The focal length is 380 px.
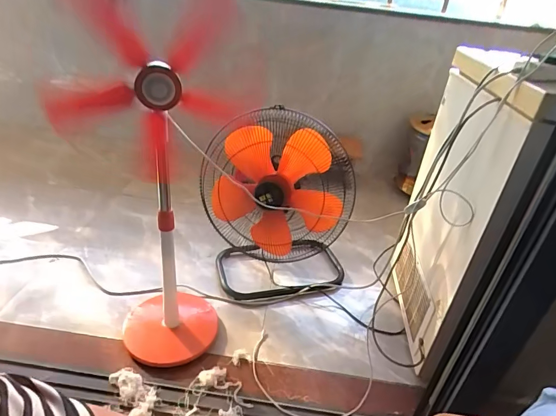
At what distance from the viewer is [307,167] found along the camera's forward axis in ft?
3.64

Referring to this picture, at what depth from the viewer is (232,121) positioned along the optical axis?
1.15 metres

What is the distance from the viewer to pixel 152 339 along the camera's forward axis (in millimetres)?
1042

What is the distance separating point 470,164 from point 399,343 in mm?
584

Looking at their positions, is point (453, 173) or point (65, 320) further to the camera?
point (65, 320)

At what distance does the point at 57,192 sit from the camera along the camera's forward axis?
1.47 meters

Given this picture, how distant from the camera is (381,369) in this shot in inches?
41.79

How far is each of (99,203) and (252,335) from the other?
2.918ft

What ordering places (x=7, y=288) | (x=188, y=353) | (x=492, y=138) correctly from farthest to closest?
(x=7, y=288), (x=188, y=353), (x=492, y=138)

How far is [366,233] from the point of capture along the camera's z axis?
1590 mm

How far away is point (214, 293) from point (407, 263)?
63.4cm

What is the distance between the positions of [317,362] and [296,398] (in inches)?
5.04

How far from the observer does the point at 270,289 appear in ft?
4.22

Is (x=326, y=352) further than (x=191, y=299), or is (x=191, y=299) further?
(x=191, y=299)

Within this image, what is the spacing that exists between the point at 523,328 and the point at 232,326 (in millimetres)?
755

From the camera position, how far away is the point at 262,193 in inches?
45.06

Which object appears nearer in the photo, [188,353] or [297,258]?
[188,353]

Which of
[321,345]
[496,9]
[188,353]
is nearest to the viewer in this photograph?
[188,353]

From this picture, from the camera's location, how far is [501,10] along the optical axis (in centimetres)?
223.1

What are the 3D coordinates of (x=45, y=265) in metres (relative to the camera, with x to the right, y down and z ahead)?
(-0.753, 0.188, 1.237)

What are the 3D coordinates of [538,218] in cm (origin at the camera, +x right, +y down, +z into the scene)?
(40.3, 1.6, 59.1)

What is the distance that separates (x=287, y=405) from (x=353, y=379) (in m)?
0.20

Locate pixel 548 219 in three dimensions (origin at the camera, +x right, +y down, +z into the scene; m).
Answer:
(0.406, 0.017, 0.572)
